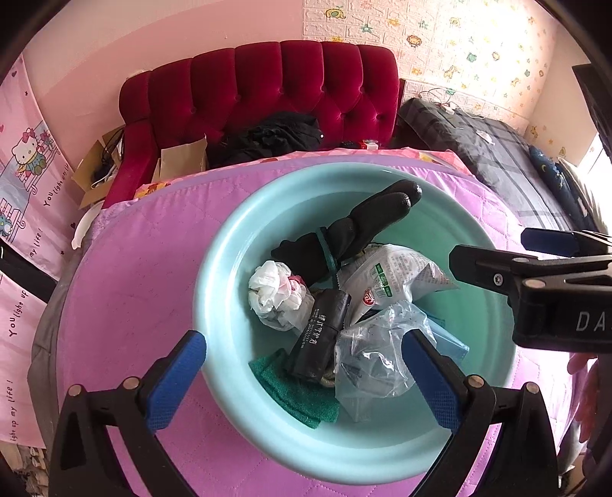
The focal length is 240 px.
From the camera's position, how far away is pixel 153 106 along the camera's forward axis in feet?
2.144

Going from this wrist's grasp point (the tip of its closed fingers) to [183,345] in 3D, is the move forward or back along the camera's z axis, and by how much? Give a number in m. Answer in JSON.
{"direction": "back", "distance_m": 0.038}

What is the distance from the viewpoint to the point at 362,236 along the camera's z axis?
19.4cm

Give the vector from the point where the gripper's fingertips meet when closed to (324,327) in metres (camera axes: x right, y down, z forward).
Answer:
(0.017, 0.014, 0.046)

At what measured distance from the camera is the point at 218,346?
5.50 inches

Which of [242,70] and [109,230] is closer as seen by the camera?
[109,230]

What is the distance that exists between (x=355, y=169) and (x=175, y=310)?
24.7 centimetres

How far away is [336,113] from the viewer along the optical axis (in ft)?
2.829

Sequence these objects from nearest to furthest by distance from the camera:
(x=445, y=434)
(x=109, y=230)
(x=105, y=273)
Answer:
(x=445, y=434) < (x=105, y=273) < (x=109, y=230)

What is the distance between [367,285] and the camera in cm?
19.3

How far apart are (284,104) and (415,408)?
1.025 meters

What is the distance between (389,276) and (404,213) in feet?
0.172

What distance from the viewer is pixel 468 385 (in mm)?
61

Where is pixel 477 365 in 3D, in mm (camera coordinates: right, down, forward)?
(153, 88, 149)

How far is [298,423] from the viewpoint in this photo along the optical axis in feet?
0.466

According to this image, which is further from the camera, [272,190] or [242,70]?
[242,70]

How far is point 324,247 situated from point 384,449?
172 mm

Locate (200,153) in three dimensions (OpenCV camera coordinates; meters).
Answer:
(-0.396, -0.434, 0.786)

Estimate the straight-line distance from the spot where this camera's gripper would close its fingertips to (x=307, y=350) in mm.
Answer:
49

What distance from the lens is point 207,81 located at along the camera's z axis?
0.659 meters

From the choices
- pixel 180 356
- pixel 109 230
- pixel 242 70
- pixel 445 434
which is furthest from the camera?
pixel 242 70

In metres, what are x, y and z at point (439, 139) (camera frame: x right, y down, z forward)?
(0.646, -0.588, 0.854)

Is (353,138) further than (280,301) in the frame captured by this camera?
Yes

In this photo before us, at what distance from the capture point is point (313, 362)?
0.537 ft

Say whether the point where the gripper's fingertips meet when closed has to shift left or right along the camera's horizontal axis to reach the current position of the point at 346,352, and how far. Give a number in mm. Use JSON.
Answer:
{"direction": "right", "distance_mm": 33}

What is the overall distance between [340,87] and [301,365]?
1042mm

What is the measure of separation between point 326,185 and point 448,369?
0.638 feet
